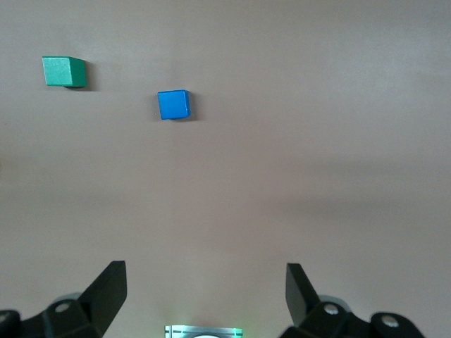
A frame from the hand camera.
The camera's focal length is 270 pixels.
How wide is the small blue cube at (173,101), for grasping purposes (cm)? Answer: approx. 5.3 centimetres
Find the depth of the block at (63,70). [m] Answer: approx. 0.477 metres
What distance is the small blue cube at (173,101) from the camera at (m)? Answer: approx. 0.492 metres
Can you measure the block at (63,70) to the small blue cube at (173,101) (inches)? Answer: approx. 7.8 inches
